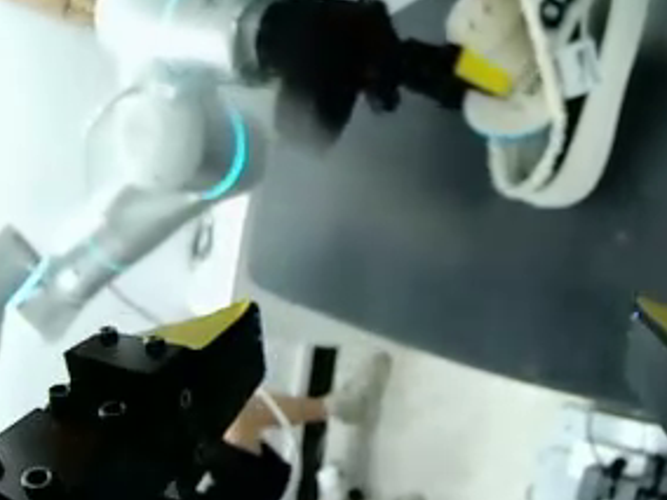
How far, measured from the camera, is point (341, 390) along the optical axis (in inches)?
66.52

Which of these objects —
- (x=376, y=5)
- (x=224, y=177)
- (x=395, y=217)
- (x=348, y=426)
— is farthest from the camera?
(x=348, y=426)

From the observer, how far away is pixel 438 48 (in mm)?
321

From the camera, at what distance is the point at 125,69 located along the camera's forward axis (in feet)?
1.356

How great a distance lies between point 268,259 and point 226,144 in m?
0.365

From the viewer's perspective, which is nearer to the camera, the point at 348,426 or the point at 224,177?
the point at 224,177

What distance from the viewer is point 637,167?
0.285 m

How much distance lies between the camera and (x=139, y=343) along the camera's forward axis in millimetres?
90

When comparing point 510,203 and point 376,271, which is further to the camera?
point 376,271

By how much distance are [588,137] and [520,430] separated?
43.12 inches

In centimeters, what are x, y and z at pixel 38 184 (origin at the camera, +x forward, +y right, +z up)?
(137.4, -94.4, 14.2)

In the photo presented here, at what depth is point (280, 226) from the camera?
76.2 centimetres

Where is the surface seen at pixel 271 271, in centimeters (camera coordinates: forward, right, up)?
(76.4, -9.6, -3.4)

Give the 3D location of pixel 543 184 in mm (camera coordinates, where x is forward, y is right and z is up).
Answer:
(304, 137, 41)

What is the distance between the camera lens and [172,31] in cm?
37.1

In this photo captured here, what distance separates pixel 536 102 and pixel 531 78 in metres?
0.019

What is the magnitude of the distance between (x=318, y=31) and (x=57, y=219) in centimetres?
139.8

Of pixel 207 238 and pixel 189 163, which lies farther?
pixel 207 238

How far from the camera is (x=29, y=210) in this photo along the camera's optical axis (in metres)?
1.368

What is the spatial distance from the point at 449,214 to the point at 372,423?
56.21 inches

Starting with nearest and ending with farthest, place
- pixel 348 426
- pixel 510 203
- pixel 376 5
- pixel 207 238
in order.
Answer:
pixel 376 5, pixel 510 203, pixel 207 238, pixel 348 426

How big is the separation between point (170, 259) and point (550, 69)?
1.530 m

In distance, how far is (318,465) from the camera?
184.7 cm
